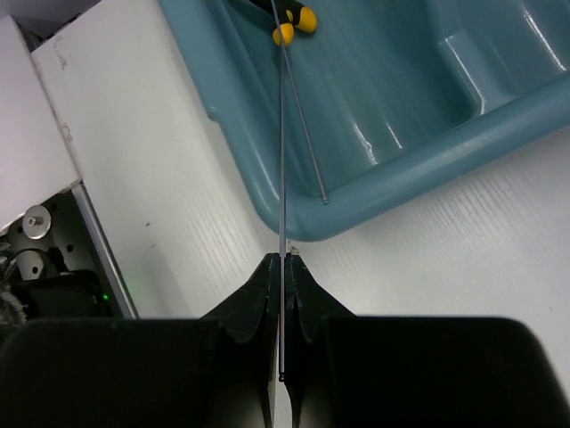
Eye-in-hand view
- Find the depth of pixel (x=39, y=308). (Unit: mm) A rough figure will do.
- ~232 millimetres
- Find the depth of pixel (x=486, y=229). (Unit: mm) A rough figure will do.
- ~231 millimetres
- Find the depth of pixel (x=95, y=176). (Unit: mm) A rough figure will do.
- ~302 millimetres
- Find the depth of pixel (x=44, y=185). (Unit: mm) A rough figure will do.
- ~308 millimetres
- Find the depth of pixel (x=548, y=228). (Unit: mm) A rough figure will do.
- ~223 millimetres
